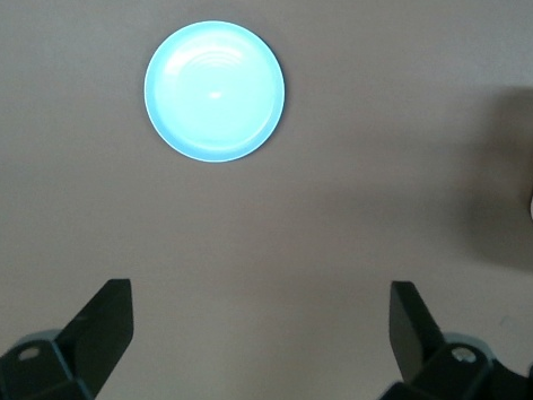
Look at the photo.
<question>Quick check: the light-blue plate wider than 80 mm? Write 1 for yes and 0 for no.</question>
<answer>1</answer>
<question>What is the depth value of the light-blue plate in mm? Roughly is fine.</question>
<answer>591 mm</answer>
